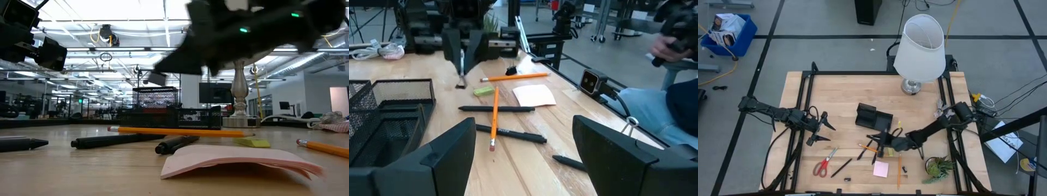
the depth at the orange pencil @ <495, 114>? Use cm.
34.7 cm
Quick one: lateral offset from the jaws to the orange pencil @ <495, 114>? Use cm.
2.7 cm left
